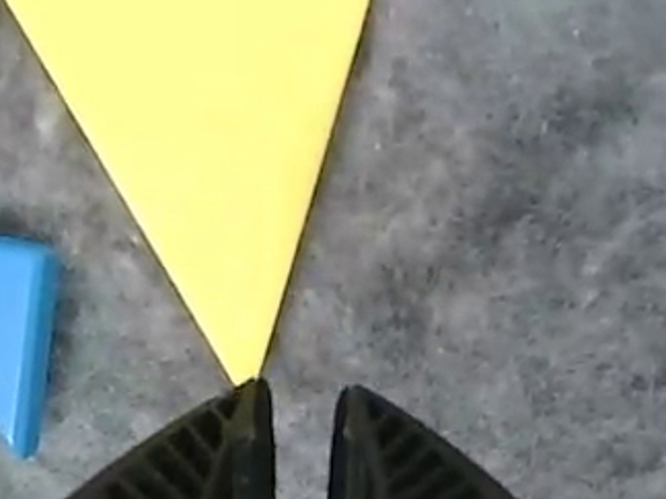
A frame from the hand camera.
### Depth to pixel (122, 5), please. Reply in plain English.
As far as I can tell, pixel (122, 5) is 14.6 centimeters from the camera.

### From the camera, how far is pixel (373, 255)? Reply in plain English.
The photo places pixel (373, 255) at a depth of 15.7 centimeters.

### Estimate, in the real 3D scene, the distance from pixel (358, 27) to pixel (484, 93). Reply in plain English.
A string stretched from pixel (358, 27) to pixel (484, 93) would measure 2.4 centimeters.

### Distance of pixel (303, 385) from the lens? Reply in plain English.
In camera coordinates, pixel (303, 385) has a depth of 16.1 centimeters.

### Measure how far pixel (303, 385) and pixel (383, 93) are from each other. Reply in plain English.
The real-world distance between pixel (303, 385) and pixel (383, 93) is approximately 5.1 centimeters.

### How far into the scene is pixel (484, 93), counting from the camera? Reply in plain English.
The estimated depth of pixel (484, 93) from the camera is 15.3 centimeters.

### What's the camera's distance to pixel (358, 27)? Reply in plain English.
Pixel (358, 27) sits 14.6 centimeters from the camera.

